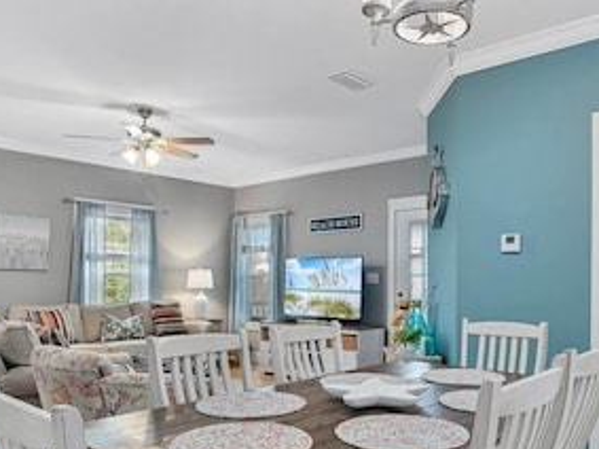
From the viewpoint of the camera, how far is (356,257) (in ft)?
20.6

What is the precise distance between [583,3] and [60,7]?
2712 mm

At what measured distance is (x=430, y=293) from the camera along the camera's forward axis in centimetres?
411

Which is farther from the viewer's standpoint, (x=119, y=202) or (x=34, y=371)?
(x=119, y=202)

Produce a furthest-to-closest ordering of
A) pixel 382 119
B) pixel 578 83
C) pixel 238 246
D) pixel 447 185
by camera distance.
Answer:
pixel 238 246, pixel 382 119, pixel 447 185, pixel 578 83

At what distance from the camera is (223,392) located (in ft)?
6.76

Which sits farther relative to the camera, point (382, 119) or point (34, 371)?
point (382, 119)

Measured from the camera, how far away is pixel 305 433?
145cm

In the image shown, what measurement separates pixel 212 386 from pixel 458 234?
6.80 feet

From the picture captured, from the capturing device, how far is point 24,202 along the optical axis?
238 inches

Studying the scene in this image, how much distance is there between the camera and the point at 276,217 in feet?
23.8

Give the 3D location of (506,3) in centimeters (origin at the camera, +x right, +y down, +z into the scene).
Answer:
(109, -113, 282)

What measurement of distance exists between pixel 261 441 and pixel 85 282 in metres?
5.54

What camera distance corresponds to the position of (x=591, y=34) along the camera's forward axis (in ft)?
9.71

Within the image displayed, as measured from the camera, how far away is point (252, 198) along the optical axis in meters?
7.78

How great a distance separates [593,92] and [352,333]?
365 centimetres

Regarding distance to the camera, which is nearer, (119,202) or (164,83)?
(164,83)

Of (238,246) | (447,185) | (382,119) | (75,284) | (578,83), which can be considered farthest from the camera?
(238,246)

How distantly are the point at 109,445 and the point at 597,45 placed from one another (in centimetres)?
309

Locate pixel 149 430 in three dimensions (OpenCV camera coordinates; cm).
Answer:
(-41, 58, 148)

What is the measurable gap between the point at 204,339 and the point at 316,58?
2.17m

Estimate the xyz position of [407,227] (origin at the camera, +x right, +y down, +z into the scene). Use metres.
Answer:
(1.25, 0.06, 6.02)

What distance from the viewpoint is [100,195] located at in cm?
667
